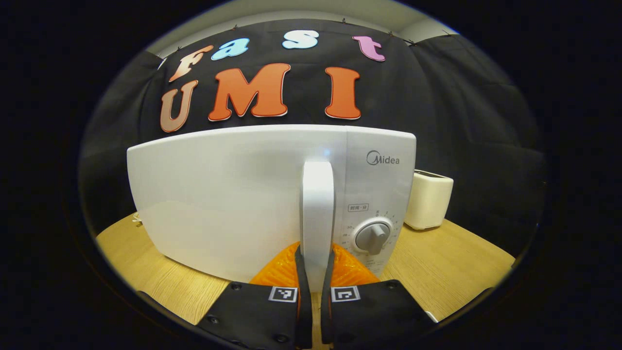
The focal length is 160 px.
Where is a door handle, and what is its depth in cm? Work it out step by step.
Location: (317, 214)
Edge pixels: (300, 225), (333, 225)
Size in pixels = 333 - 300 = 33 px
Real size ≈ 2.3 cm
Depth = focal length × real size / size in pixels = 160 × 2.3 / 33 = 11.2 cm
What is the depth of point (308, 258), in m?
0.110
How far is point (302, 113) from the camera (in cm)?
57.1
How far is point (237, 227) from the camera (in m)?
0.132
